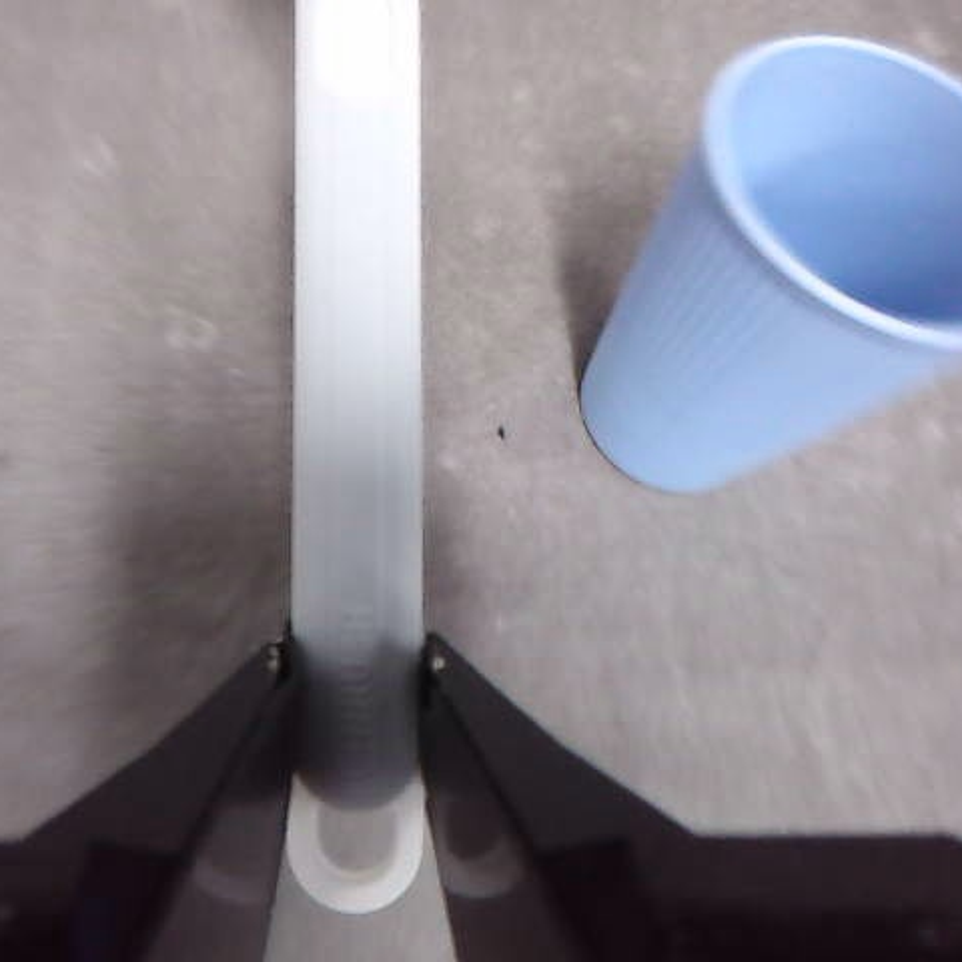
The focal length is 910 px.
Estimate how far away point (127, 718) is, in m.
0.232
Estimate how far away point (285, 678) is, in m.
0.118
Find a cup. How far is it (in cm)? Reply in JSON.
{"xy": [802, 289], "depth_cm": 18.7}
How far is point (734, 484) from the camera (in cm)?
29.1
